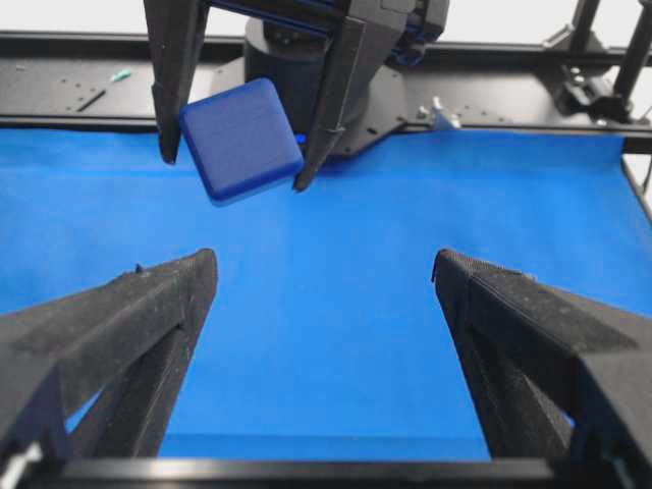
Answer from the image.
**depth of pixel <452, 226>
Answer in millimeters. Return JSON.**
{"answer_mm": 564}

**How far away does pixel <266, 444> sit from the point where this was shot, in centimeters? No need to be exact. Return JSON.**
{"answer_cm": 42}

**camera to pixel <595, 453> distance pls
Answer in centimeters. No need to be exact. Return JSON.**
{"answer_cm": 9}

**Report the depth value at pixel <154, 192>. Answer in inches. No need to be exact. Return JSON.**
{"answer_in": 23}

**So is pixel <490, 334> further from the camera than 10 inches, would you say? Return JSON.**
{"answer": false}

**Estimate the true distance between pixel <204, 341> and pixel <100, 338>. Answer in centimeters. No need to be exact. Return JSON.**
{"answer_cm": 38}

